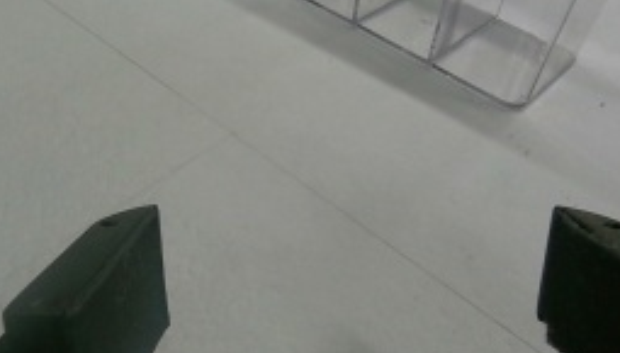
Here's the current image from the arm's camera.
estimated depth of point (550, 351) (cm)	14.2
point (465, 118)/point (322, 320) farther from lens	point (465, 118)
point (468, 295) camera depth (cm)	15.3
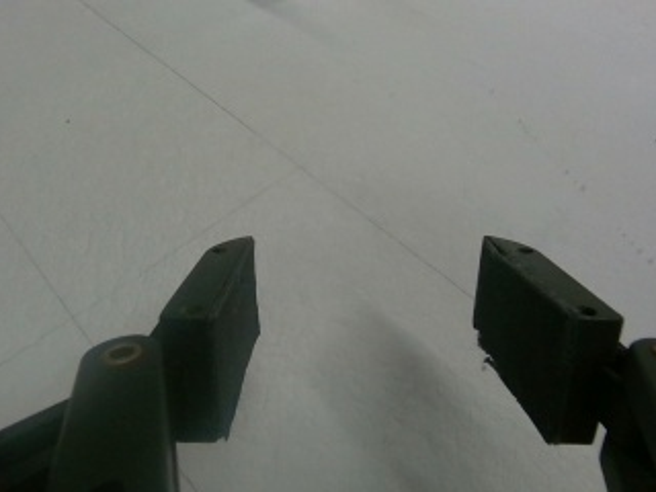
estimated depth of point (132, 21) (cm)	23.2
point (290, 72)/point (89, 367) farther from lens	point (290, 72)
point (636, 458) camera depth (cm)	6.1
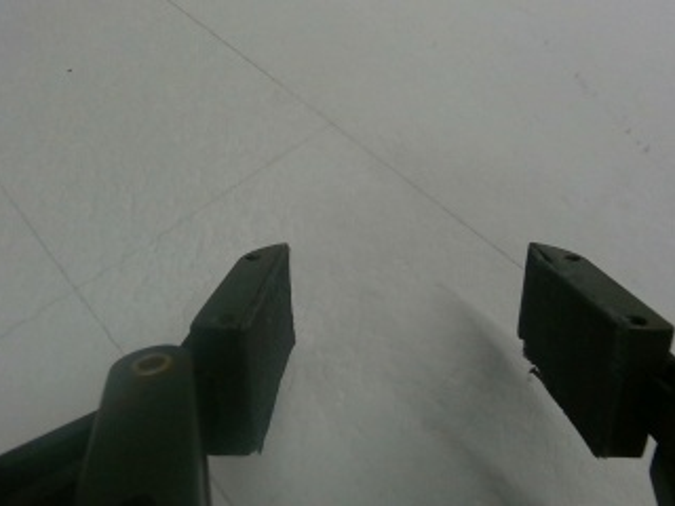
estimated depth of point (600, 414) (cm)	7.0
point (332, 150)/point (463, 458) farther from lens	point (332, 150)
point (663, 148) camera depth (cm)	15.0
